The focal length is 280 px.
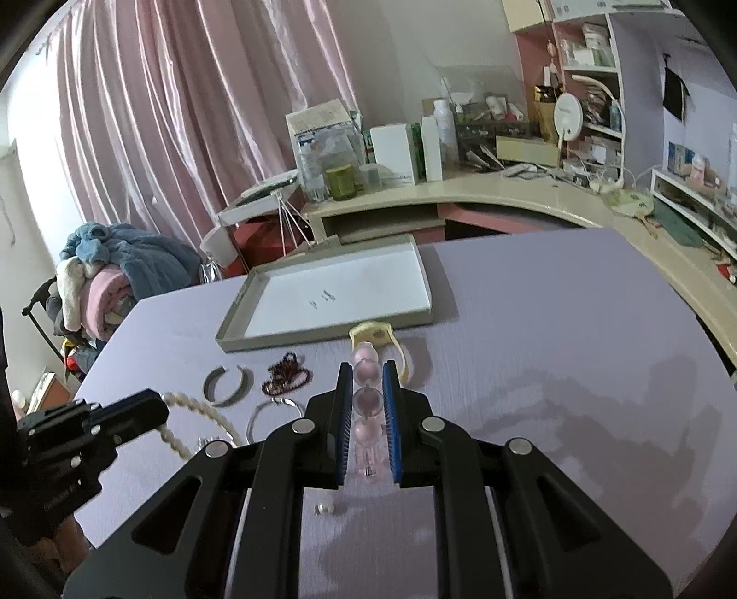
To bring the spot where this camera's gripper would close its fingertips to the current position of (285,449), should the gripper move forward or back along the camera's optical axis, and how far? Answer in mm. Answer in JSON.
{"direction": "back", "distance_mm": 63}

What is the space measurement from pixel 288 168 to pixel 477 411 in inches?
42.61

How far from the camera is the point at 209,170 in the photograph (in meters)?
0.954

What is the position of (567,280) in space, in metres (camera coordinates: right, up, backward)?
(0.283, 0.027, -0.331)

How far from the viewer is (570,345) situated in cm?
25.5

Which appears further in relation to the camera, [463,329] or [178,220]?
[178,220]

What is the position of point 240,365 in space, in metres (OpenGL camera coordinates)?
(-0.171, -0.088, -0.347)

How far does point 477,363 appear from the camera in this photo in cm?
27.4

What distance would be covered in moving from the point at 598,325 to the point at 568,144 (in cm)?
78.3

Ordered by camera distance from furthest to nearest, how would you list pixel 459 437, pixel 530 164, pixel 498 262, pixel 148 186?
1. pixel 148 186
2. pixel 530 164
3. pixel 498 262
4. pixel 459 437

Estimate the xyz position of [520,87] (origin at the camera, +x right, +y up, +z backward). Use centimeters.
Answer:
(61.0, 84.8, -77.1)

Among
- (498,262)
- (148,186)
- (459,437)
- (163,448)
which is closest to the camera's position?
(459,437)

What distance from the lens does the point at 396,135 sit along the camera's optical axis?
0.702 metres

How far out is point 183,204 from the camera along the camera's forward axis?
40.52 inches

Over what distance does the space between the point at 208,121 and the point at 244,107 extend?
7.18 inches

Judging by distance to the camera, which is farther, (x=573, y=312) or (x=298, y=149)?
(x=298, y=149)

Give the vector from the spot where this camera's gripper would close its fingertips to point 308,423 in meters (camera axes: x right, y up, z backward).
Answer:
(-0.019, 0.000, 0.052)

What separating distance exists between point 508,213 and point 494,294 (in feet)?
1.438

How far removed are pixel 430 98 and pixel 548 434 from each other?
3.732 feet

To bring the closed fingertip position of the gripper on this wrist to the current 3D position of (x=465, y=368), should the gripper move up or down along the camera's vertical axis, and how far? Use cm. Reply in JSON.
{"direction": "down", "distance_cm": 3.4}

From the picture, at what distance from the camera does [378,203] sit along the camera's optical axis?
73.3 centimetres

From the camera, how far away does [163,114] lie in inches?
29.35

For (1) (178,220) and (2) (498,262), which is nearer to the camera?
(2) (498,262)

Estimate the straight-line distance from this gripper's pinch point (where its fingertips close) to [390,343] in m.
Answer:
0.196

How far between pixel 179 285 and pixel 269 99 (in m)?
0.873

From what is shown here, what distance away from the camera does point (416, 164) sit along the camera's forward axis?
2.540 feet

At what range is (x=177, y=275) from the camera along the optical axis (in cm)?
106.0
